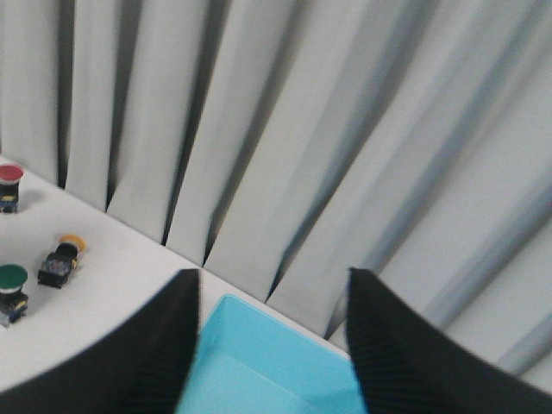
1. How far back from the lens is the spot at [123, 153]? Roughly is fine.
Roughly 70 cm.
2. Depth estimate for the spot at [492, 324], please. Roughly is fine.
The camera is 57 cm from the spot at [492, 324].
3. the depth at the spot at [401, 142]? Roughly is fine.
I'd estimate 50 cm.
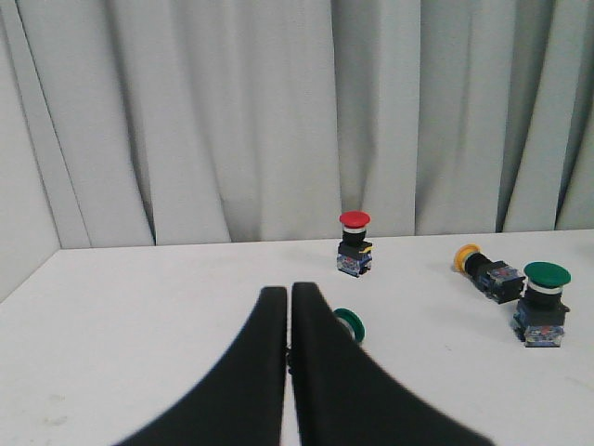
4. How far back from the lens is the spot at [570, 409]? Roughly is fine.
Roughly 36 cm.
5. Depth estimate for the spot at [310, 268], please. Roughly is fine.
The camera is 60 cm from the spot at [310, 268].
6. the depth at the spot at [418, 125]? Roughly is fine.
I'd estimate 62 cm.
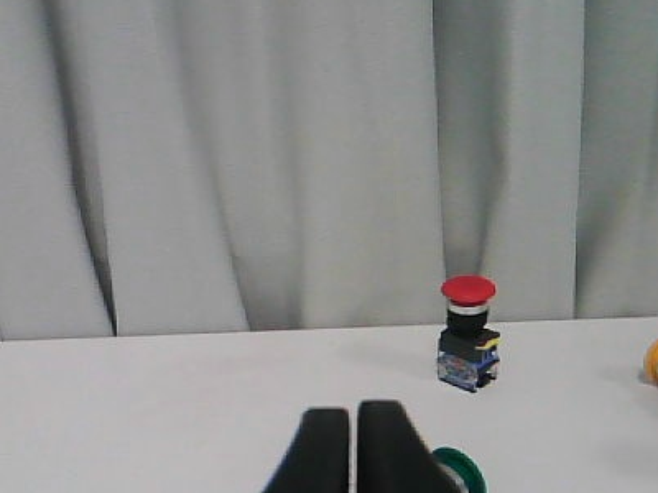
7. How far back from the lens is the spot at [259, 45]? Roughly is fine.
Roughly 62 cm.
8. Depth estimate for the spot at [125, 370], please. Roughly is fine.
The camera is 64 cm from the spot at [125, 370].
9. the depth at the spot at [247, 153]? Roughly is fine.
I'd estimate 66 cm.
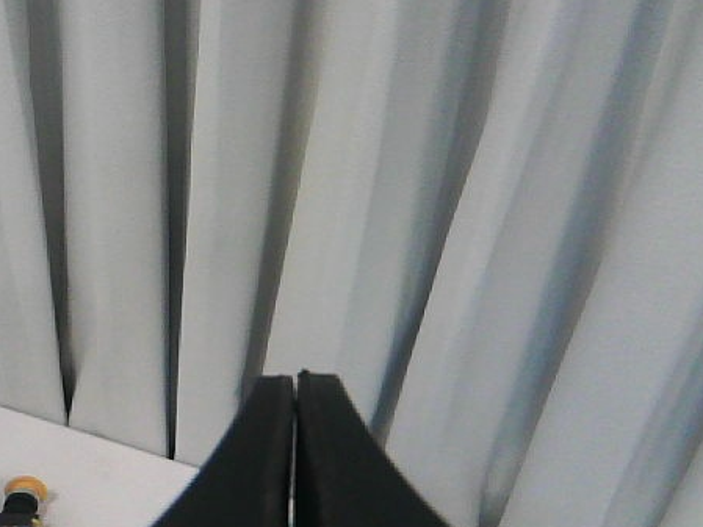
10. How far back from the lens is the spot at [606, 30]? Roughly is fine.
Roughly 53 cm.
11. Depth estimate for the spot at [13, 304], please. Roughly is fine.
The camera is 73 cm from the spot at [13, 304].
12. the depth at the spot at [461, 324]? Roughly is fine.
I'd estimate 62 cm.
